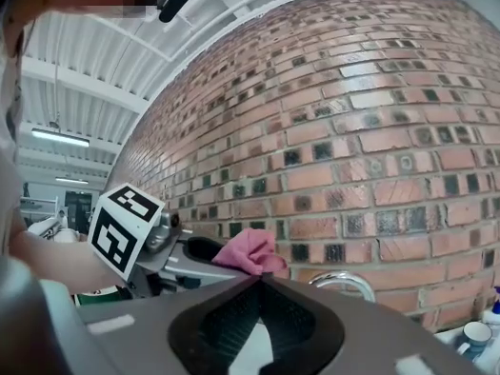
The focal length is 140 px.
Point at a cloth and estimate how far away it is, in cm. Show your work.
Pixel: (251, 251)
Edges: (226, 243), (285, 260)
Size in pixels = √((285 − 226)² + (260 − 243)²) = 61 px
True size ≈ 7.7 cm
Depth = focal length × true size ÷ size in pixels = 140 × 7.7 ÷ 61 = 17.7 cm
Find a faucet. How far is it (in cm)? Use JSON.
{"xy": [343, 275], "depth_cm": 21.0}
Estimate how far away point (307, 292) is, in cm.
7.2
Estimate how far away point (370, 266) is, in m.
0.25
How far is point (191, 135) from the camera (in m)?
0.60
